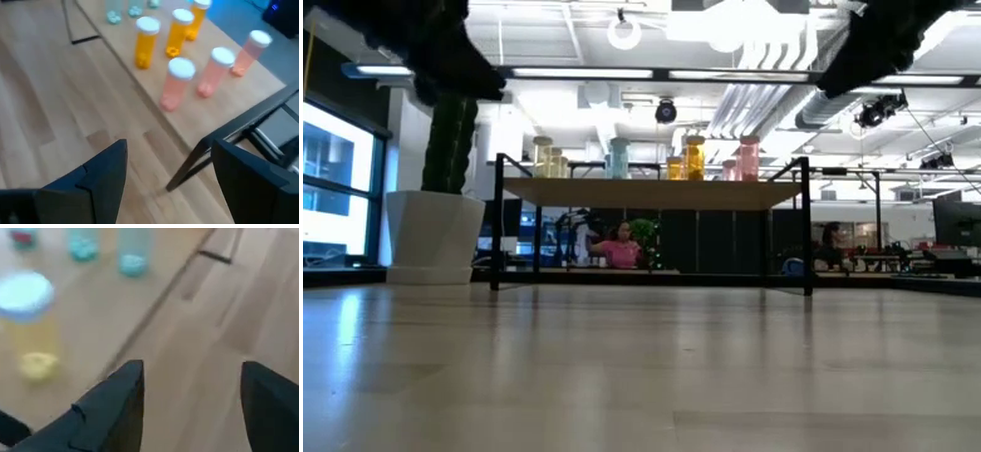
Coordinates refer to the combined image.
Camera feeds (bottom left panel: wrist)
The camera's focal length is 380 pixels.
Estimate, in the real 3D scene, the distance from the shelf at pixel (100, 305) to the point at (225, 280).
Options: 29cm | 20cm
29cm
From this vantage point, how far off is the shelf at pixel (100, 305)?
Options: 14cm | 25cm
25cm
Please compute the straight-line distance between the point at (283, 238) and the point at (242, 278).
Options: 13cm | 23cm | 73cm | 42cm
13cm
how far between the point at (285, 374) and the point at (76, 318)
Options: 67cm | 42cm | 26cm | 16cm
26cm
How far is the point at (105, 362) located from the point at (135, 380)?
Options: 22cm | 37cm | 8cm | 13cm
13cm
